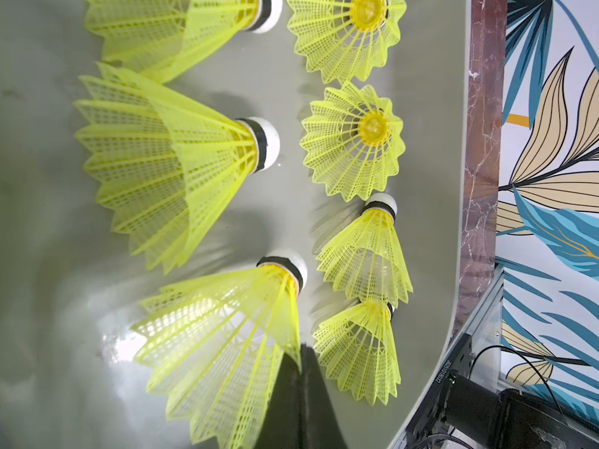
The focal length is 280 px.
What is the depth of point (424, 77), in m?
0.21
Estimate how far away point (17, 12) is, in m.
0.09
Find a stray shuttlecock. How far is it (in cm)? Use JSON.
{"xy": [351, 143], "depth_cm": 20.4}
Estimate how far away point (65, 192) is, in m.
0.10
